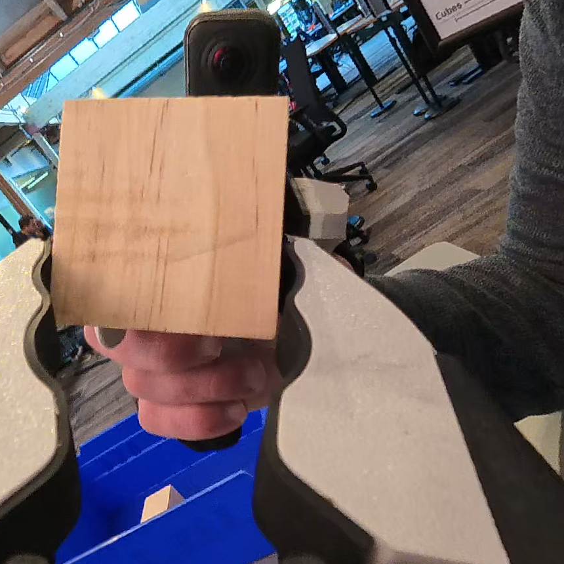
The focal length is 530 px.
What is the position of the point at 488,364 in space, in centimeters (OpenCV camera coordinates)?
(11.7, 5.0, 35.5)

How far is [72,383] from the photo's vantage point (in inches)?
146.06

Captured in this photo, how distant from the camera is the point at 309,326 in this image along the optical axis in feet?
0.324

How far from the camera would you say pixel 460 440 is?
0.267 ft

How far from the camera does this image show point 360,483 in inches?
2.84

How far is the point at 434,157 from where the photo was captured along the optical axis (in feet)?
11.098

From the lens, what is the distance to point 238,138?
0.112 metres

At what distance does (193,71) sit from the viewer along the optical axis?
250 mm

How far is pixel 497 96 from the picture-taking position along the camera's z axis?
3699mm

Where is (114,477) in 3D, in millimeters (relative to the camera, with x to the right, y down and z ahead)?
(-229, 259, 669)

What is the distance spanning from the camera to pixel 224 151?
0.111m
